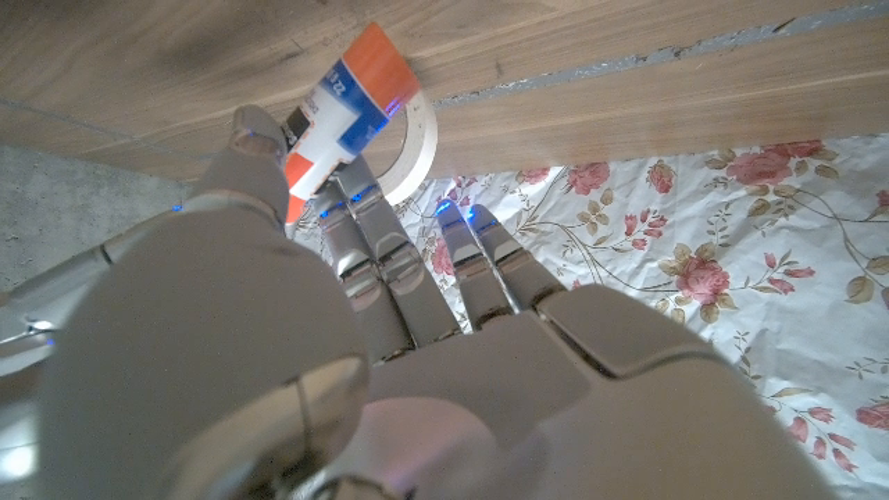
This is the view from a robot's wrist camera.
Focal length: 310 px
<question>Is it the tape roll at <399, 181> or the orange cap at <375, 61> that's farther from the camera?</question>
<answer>the tape roll</answer>
